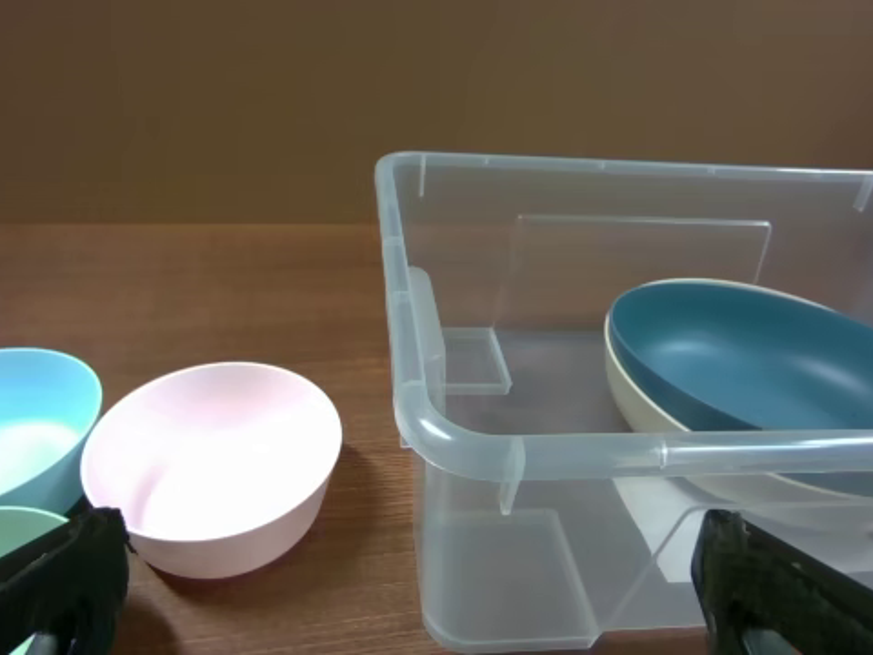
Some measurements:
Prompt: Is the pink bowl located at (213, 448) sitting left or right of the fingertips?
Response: The pink bowl lies to the gripper's left.

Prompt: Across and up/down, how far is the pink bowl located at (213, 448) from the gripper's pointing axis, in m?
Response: To center the pink bowl located at (213, 448) on the tool axis, the gripper moves 0.112 meters to the left and 0.133 meters down.

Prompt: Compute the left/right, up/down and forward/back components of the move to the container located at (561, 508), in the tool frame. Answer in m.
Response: In the gripper's frame, the offset from the fingertips to the container located at (561, 508) is 0.048 meters to the right, 0.062 meters down and 0.073 meters forward.

